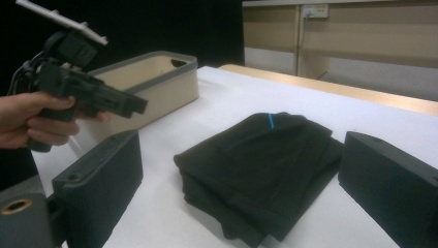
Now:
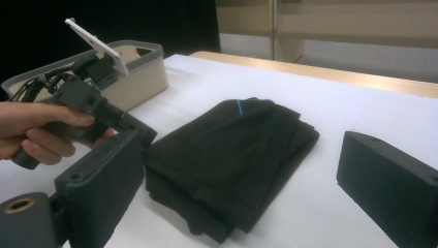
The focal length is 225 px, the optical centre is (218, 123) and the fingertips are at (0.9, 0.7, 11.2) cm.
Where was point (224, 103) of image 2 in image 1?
[256, 116]
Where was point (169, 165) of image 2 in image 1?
[205, 171]
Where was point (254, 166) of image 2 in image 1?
[287, 178]
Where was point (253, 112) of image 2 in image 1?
[285, 126]
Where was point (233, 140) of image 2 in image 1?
[266, 151]
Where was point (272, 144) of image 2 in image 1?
[304, 158]
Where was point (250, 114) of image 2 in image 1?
[282, 127]
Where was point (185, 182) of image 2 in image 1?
[220, 188]
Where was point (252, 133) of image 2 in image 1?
[284, 146]
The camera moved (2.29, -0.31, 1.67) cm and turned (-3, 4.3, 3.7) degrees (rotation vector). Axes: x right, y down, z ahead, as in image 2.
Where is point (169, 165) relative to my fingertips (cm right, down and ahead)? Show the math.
Same point in image 1: (205, 171)
Lens distortion: small
Without the rotation = (205, 171) rotated by (3, -4.3, -3.7) degrees = (191, 160)
Shift in x = 191 − 169 = 22 px
Pixels from centre = 191 − 218 = -27 px
Depth = (focal length × move right − pixels from centre × move ahead) ÷ shift = (225 × 2.29 − (-27) × 1.67) ÷ 22 = (515.25 − (-45.09)) ÷ 22 = 560.34 ÷ 22 = 25.5 cm
Right of the camera = (x − centre x) × depth ÷ focal length = (169 − 218) × 25.5 ÷ 225 = -5.6 cm
Down from the camera = (y − centre y) × depth ÷ focal length = (165 − 123) × 25.5 ÷ 225 = 4.8 cm
From the fingertips = (right, down, depth) − fingertips = (-5.6, 4.8, 25.5) − (0.9, 0.7, 11.2) = (-6.5, 4.1, 14.3) cm
Between the fingers? no
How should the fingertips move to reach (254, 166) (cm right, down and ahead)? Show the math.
Same point in image 1: (287, 178)
Lens distortion: small
Without the rotation = (287, 178) rotated by (3, -4.3, -3.7) degrees = (271, 161)
Shift in x = 271 − 254 = 17 px
Pixels from centre = 271 − 218 = 53 px
Depth = (focal length × move right − pixels from centre × move ahead) ÷ shift = (225 × 2.29 − 53 × 1.67) ÷ 17 = (515.25 − 88.51) ÷ 17 = 426.74 ÷ 17 = 25.1 cm
Right of the camera = (x − centre x) × depth ÷ focal length = (254 − 218) × 25.1 ÷ 225 = 4.0 cm
Down from the camera = (y − centre y) × depth ÷ focal length = (166 − 123) × 25.1 ÷ 225 = 4.8 cm
From the fingertips = (right, down, depth) − fingertips = (4.0, 4.8, 25.1) − (0.9, 0.7, 11.2) = (3.1, 4.1, 13.9) cm
Between the fingers? no
